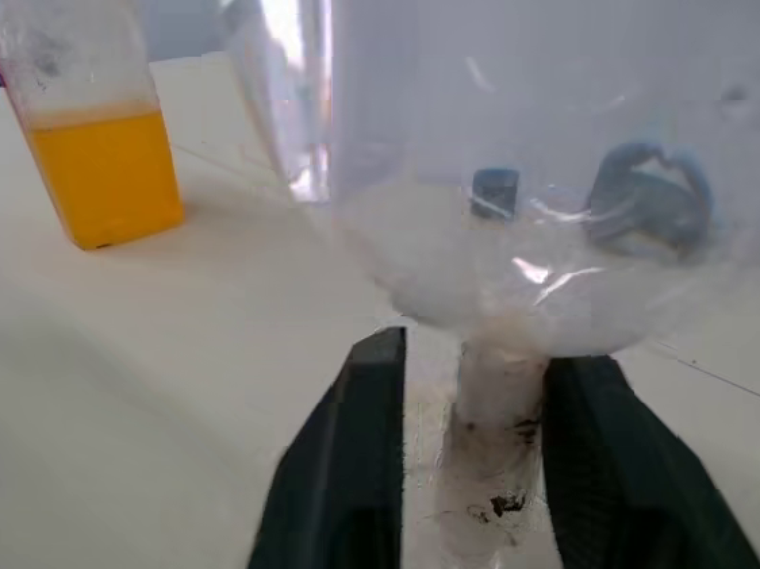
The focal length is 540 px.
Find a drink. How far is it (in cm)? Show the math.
Location: (125, 206)
Opposite edges: (92, 111), (120, 242)
Size in the image = √((120 - 92)² + (242 - 111)²) = 134 px
Real size ≈ 6.3 cm
Distance from the camera = focal length · real size / size in the image = 540 · 6.3 / 134 = 25.4 cm
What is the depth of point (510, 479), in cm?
8.6
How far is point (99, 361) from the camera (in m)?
0.191
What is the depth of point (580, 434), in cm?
6.8
